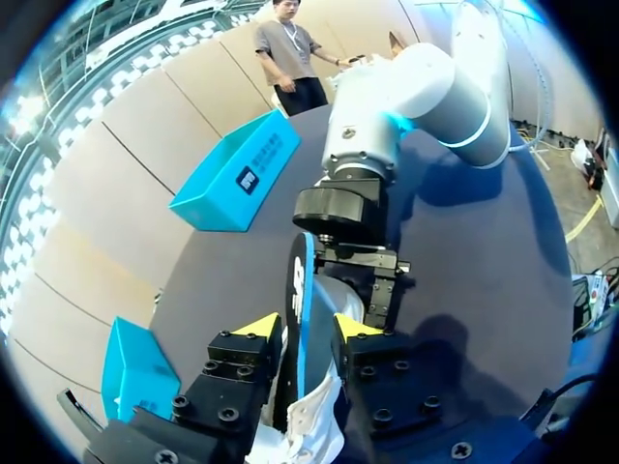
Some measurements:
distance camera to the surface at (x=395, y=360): 0.07 m
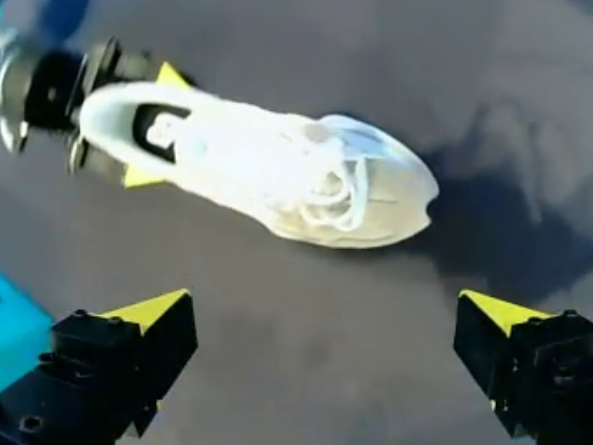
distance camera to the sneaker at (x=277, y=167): 0.24 m
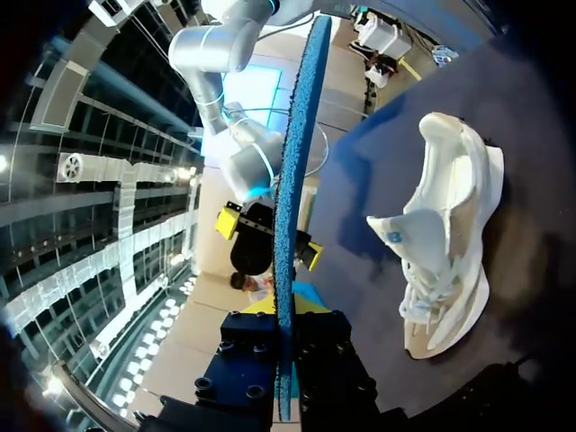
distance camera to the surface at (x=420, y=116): 0.27 m
